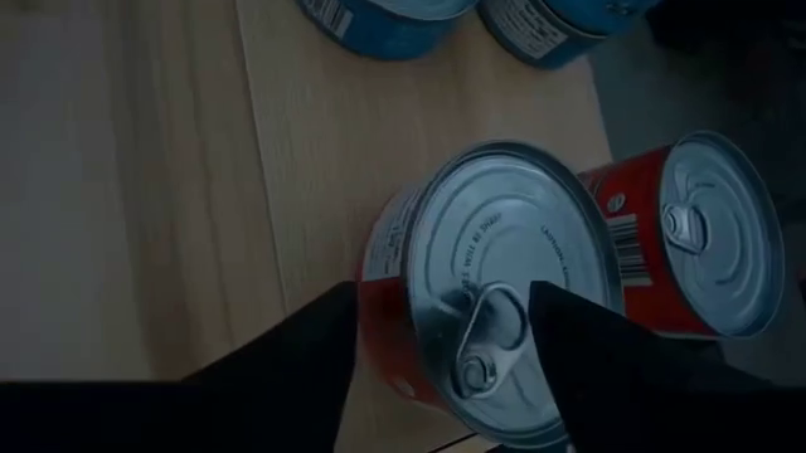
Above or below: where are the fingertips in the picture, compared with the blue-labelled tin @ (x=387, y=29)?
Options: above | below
below
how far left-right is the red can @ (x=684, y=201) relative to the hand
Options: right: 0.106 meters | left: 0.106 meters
right: 0.106 meters
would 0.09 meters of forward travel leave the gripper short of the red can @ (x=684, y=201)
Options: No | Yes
No
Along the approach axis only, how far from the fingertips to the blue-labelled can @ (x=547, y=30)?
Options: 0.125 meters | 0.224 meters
0.125 meters
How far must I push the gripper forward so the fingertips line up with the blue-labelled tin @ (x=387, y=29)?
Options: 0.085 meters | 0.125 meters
0.085 meters
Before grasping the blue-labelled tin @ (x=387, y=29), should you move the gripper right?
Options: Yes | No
No
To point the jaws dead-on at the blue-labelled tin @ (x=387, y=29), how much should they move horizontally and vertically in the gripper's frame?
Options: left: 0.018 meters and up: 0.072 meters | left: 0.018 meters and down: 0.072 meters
left: 0.018 meters and up: 0.072 meters
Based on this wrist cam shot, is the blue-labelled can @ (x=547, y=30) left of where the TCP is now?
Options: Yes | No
No
